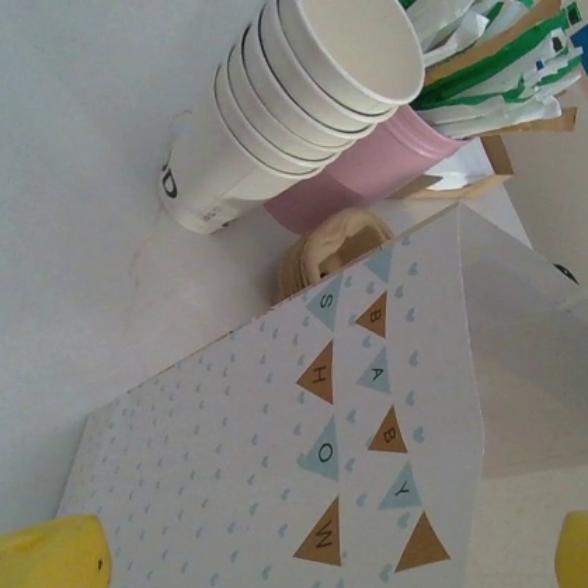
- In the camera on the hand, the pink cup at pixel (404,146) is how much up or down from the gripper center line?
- Up 2.6 centimetres.
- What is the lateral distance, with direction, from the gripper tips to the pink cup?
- Right 5.1 centimetres.
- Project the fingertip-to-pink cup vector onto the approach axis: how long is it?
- 32.3 centimetres.
